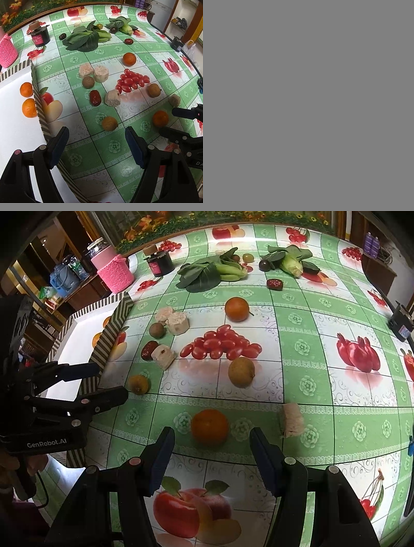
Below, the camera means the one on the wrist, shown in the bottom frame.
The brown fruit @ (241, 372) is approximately 2.5 centimeters in width.
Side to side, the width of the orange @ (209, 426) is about 3.3 centimeters.
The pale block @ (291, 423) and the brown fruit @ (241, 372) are 6.3 centimeters apart.
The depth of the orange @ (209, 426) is 12.4 centimeters.
